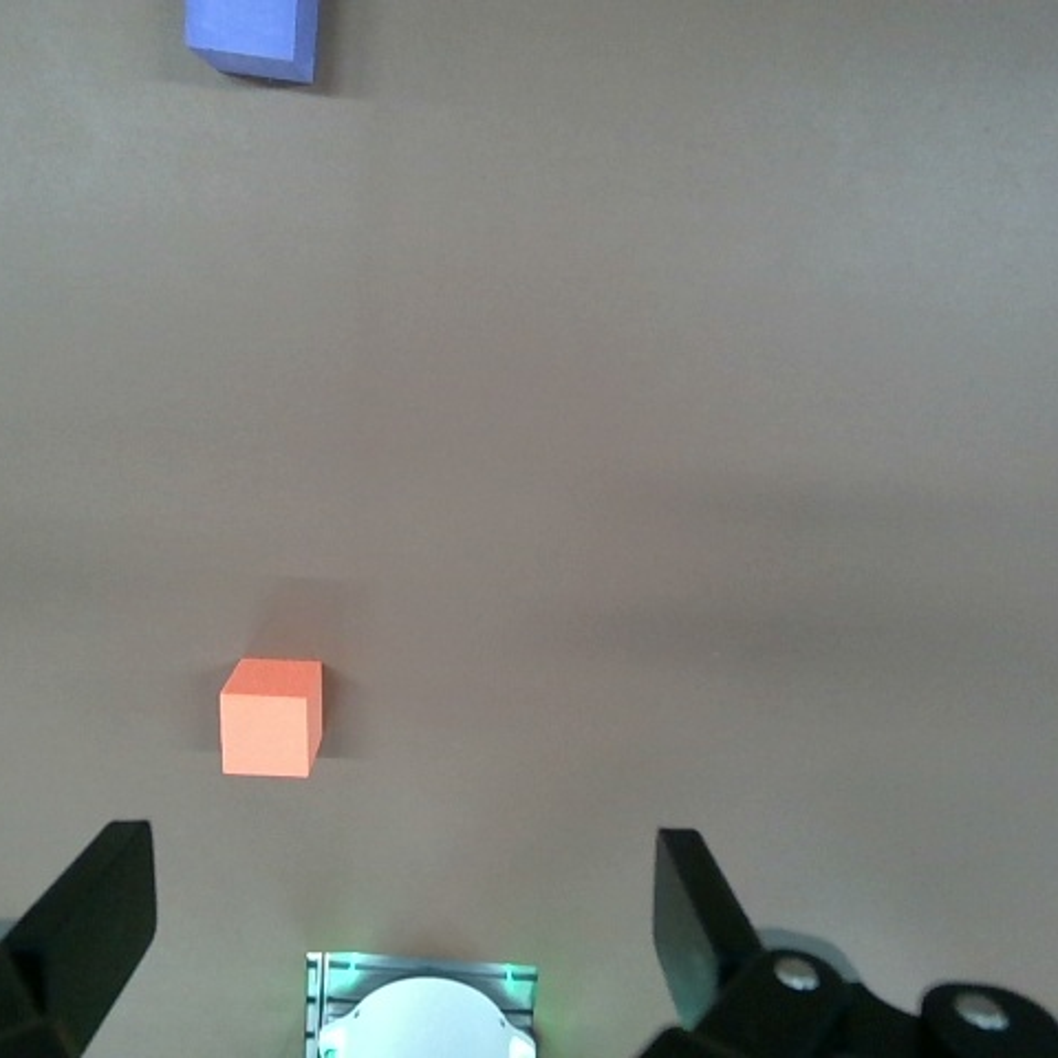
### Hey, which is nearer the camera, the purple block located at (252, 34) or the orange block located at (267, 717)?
the purple block

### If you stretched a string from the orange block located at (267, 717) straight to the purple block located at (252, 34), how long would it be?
about 0.419 metres

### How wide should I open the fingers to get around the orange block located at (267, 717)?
about 0.072 metres

